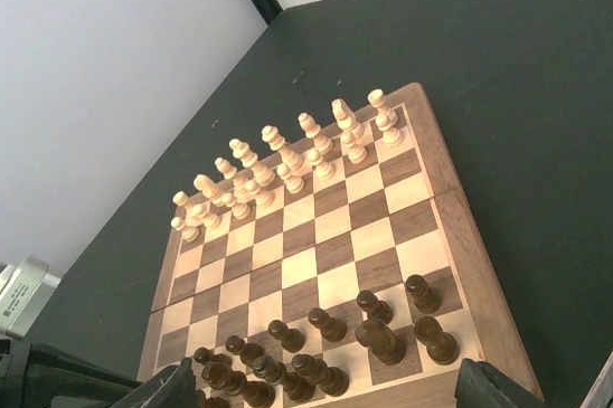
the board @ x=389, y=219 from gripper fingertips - 22.6 centimetres.
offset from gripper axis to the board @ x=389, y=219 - Right by 4.7 centimetres / down by 5.5 centimetres.
